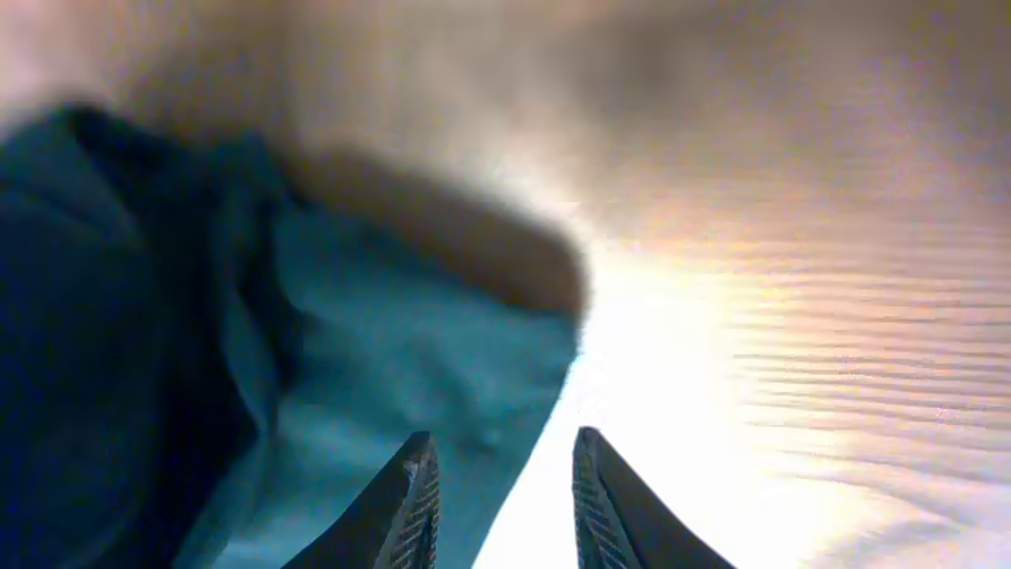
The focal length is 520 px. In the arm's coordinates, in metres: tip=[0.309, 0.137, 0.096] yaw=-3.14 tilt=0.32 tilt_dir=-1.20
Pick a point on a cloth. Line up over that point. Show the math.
Cloth: at (240, 340)
Where the gripper would land: (533, 341)
Offset right in the image: about -0.119 m
Offset up in the image: about -0.005 m
Image right, in the arm's axes = (cos(yaw), sin(yaw)) = (cos(-3.14), sin(-3.14)) = (-1.000, -0.002)
Image up, in the arm's axes = (-sin(yaw), cos(yaw)) = (0.002, -1.000)
Move = offset right * image right + offset up * image up = -0.119 * (-1.000, -0.002) + (-0.005) * (0.002, -1.000) = (0.119, 0.005) m
Goal = tip + move = (0.309, 0.137) + (0.119, 0.005) = (0.428, 0.142) m
Distance to move = sqrt(0.119^2 + 0.005^2) = 0.119 m
Lined up before moving (within 0.02 m)? 0.119 >= 0.02, so no
